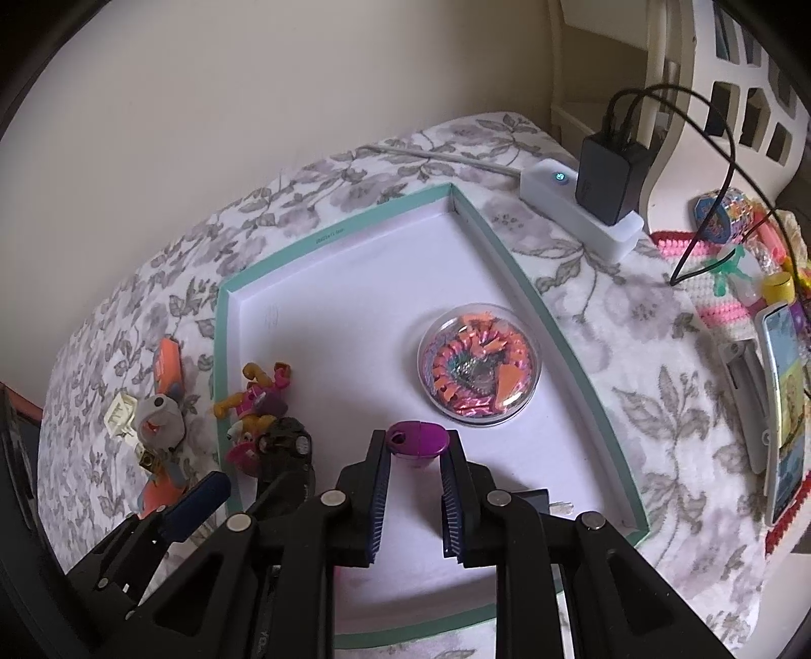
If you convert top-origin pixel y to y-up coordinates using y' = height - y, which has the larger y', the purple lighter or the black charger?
The black charger

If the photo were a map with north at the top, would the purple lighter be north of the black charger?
No

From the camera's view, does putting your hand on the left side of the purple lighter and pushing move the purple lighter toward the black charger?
Yes

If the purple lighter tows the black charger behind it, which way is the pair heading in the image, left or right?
Left

